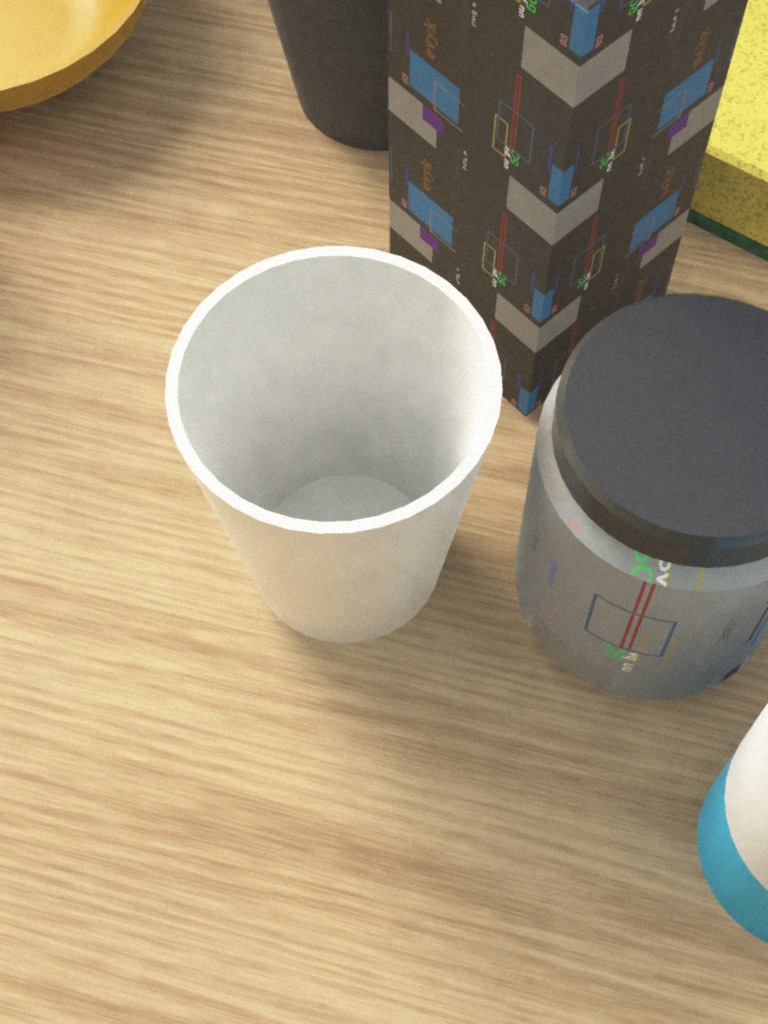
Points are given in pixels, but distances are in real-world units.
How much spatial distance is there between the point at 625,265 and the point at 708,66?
74 millimetres

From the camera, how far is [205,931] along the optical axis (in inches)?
15.96

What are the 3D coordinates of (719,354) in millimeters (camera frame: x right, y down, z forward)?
(85, -40, 365)

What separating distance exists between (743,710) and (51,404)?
9.61 inches

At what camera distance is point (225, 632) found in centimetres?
44.6

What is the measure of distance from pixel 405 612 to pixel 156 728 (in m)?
0.082

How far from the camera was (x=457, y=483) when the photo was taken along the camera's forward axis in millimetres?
352

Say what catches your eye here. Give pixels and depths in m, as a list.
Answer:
- cup [336,429]: 0.446 m

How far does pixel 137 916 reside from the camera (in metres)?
0.407

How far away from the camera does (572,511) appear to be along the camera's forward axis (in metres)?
0.365

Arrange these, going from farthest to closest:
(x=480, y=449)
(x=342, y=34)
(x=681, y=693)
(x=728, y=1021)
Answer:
(x=342, y=34) → (x=681, y=693) → (x=728, y=1021) → (x=480, y=449)

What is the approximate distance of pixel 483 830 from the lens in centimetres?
41.8

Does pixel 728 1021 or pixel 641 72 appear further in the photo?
pixel 728 1021

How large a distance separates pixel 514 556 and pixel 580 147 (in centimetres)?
14.0

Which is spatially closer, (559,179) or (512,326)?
(559,179)

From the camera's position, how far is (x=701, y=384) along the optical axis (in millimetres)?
362

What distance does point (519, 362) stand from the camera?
45.7cm

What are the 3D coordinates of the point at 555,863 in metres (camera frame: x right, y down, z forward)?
(0.049, 0.100, 0.413)
